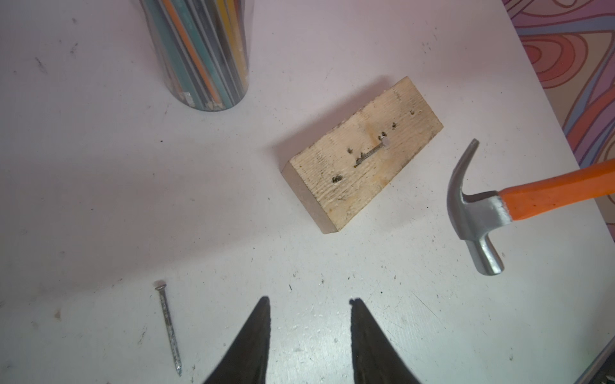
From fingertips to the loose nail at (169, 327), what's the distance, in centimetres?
15.0 centimetres
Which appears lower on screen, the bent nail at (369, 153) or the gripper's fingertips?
the gripper's fingertips
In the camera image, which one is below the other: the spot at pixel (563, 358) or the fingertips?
the spot at pixel (563, 358)
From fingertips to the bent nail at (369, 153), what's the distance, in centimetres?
16.5 centimetres
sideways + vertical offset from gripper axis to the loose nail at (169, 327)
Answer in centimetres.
11.4 centimetres to the left, 8.6 centimetres down
